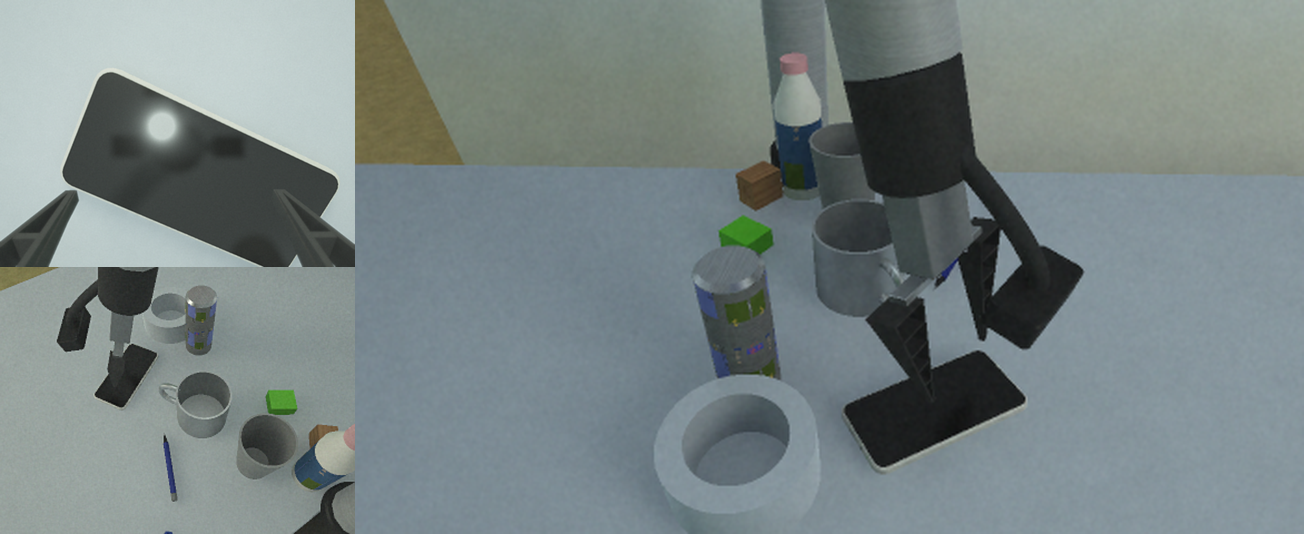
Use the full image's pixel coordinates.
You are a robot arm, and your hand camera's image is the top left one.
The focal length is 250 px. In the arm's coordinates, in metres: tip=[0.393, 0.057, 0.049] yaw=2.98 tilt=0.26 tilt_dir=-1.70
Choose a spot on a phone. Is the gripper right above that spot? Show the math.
Phone: pixel (189, 169)
Spot straight below the gripper: (176, 162)
Offset right in the picture ≈ 0.008 m
Offset up in the picture ≈ -0.004 m
Picture right, in the arm's axes = (cos(yaw), sin(yaw)) = (cos(2.98), sin(2.98)) = (-0.987, 0.161)
Picture up, in the arm's axes = (-sin(yaw), cos(yaw)) = (-0.161, -0.987)
Move = offset right * picture right + offset up * picture up = 0.008 * (-0.987, 0.161) + (-0.004) * (-0.161, -0.987) = (-0.007, 0.005) m
Goal = tip + move = (0.393, 0.057) + (-0.007, 0.005) = (0.386, 0.062) m
Distance to move = sqrt((-0.007)^2 + 0.005^2) = 0.009 m
Lined up (within 0.02 m)? 0.009 < 0.02, so yes
